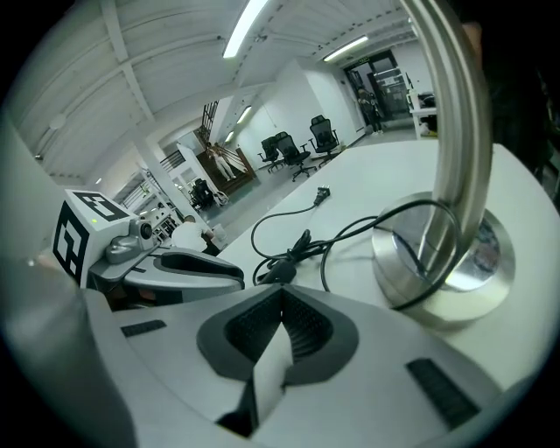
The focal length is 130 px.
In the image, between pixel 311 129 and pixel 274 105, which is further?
pixel 274 105

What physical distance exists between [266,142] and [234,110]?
157.8 centimetres

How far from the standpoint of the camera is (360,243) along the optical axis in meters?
0.14

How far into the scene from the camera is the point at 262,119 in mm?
3778

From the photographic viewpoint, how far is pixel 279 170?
14.268 feet

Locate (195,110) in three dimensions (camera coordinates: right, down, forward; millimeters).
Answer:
(-3216, -4083, 3515)

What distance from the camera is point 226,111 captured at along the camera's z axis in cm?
308.9

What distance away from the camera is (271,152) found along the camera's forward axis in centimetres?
396.6

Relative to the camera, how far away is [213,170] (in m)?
4.15

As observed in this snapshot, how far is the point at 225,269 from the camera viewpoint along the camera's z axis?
132 mm

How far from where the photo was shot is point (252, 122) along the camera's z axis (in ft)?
13.31

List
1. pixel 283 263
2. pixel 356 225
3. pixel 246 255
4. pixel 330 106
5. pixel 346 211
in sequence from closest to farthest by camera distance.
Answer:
pixel 283 263, pixel 356 225, pixel 346 211, pixel 246 255, pixel 330 106

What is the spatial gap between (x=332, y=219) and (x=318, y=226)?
2.4 cm

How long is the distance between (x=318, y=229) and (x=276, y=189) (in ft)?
10.53

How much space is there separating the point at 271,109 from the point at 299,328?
4.75m

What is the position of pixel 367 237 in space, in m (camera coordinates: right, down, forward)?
(0.105, 0.021, 0.145)

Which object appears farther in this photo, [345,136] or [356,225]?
[345,136]
